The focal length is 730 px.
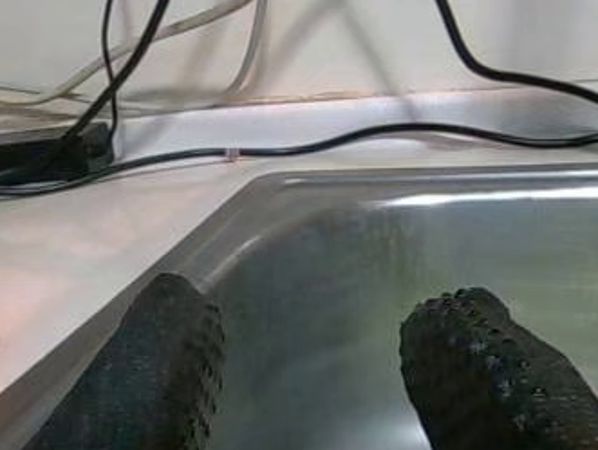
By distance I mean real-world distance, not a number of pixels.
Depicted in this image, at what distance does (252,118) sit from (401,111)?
11.4cm

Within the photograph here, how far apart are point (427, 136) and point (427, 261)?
122mm

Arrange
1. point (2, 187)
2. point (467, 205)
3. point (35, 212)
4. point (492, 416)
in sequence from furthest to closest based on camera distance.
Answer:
1. point (2, 187)
2. point (35, 212)
3. point (467, 205)
4. point (492, 416)

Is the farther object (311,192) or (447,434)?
(311,192)

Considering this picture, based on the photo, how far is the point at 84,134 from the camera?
55.0 centimetres

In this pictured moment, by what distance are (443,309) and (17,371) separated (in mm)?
221

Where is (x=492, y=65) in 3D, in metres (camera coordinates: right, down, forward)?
(0.133, -0.109, 0.510)

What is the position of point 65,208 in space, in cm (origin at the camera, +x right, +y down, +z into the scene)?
(-15.8, -1.1, 48.8)

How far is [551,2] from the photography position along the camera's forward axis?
486 millimetres

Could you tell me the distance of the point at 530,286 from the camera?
1.425ft

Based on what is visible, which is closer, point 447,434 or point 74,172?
point 447,434

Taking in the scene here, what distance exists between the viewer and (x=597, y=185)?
417 millimetres

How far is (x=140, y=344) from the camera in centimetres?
7.7

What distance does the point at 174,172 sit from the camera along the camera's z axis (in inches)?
21.22

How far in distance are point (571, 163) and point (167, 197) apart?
255 millimetres

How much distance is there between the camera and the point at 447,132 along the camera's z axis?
1.681 feet

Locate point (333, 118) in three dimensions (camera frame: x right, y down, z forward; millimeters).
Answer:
(25, -79, 544)

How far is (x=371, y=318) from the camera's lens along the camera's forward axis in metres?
0.439

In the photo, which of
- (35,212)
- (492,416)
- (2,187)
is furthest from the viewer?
(2,187)

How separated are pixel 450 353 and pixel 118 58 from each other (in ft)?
1.655

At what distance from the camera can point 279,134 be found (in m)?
0.553

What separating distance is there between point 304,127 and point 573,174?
201mm
